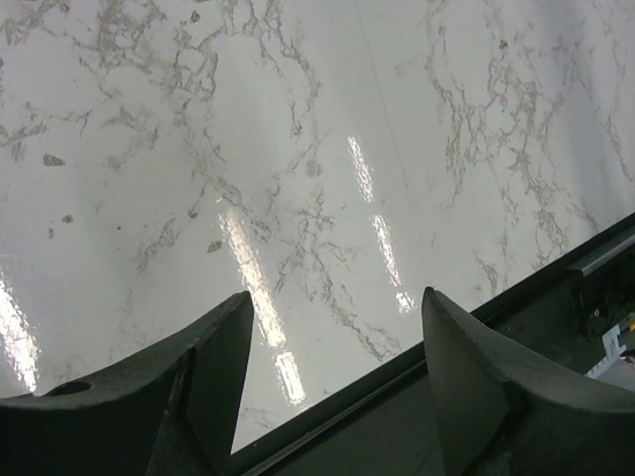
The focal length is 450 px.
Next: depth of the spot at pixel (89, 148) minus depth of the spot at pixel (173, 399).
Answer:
approximately 19.1 centimeters
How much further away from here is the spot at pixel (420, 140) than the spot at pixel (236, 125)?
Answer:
approximately 7.3 centimeters
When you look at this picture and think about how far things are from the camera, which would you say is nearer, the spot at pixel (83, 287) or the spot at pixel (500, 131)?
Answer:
the spot at pixel (83, 287)
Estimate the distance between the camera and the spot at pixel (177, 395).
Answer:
approximately 8.2 centimeters
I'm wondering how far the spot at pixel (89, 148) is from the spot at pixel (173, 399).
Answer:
approximately 23.4 centimeters
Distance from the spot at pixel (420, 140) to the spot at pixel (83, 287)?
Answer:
approximately 27.7 centimeters
